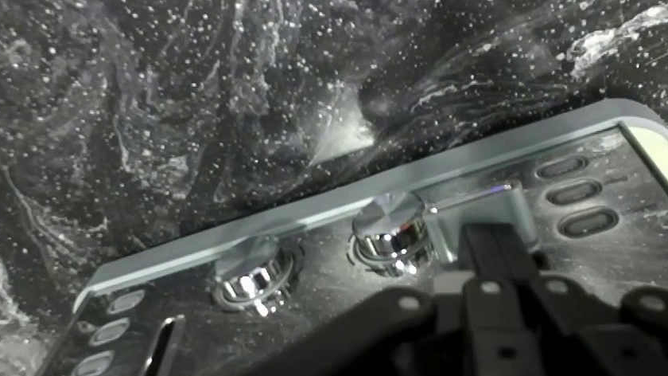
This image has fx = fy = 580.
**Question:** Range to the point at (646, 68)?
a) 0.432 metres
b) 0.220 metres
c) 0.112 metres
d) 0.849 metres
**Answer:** b

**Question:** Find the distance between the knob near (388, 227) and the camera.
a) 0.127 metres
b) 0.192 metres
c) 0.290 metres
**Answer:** b

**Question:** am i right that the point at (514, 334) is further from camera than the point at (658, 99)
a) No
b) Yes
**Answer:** a

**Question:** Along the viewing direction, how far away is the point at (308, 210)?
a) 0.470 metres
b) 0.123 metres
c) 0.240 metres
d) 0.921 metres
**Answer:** c

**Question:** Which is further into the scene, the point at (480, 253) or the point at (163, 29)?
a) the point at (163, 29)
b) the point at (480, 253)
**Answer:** a

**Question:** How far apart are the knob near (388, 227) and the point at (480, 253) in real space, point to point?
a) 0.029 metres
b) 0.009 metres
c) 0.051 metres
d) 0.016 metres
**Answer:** c

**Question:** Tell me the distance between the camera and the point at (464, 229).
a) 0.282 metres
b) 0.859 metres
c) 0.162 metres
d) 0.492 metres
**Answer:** c

